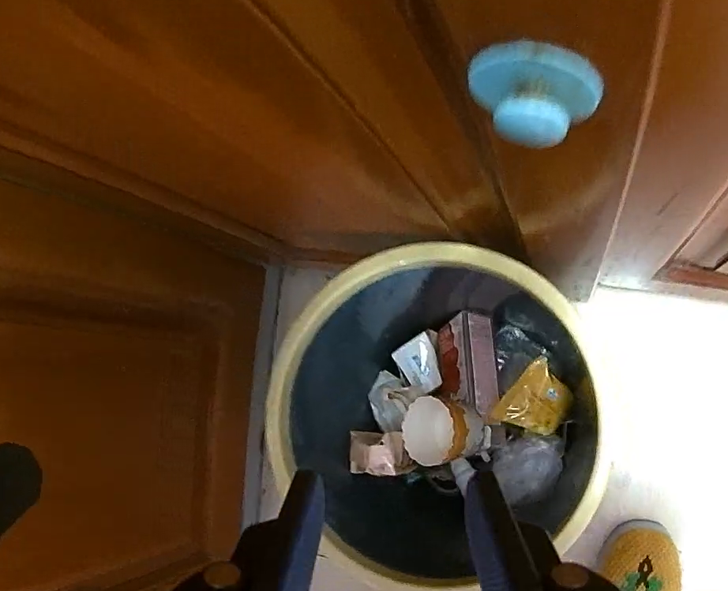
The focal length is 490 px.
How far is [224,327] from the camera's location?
1.674ft

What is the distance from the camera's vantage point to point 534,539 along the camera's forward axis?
88mm

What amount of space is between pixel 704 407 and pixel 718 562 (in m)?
0.183

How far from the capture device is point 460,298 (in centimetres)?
40.6

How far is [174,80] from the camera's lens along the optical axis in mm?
154

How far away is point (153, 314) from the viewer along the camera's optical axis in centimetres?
41.2

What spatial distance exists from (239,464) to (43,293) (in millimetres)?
323

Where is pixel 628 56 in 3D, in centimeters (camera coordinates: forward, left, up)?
(9.6, -6.3, 6.2)

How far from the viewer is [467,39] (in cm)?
10.8

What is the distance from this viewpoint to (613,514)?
1.379ft

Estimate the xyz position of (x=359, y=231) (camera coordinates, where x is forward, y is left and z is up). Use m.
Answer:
(0.365, 0.004, 0.049)

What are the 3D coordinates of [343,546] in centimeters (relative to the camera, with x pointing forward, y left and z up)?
(31.0, 1.6, -17.7)

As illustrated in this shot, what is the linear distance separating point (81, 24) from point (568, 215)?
0.225 meters

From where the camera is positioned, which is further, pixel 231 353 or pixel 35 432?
pixel 231 353

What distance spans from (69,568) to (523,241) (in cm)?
43.2

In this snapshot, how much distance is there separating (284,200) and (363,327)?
13.4cm

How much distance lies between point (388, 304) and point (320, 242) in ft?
0.306

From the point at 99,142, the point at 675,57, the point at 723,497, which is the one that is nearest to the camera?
the point at 675,57

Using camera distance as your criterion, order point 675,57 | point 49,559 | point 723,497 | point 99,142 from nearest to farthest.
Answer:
point 675,57, point 99,142, point 49,559, point 723,497

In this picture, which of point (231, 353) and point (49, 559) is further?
point (231, 353)

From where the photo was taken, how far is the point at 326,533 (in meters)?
0.313

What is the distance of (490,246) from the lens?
13.05 inches
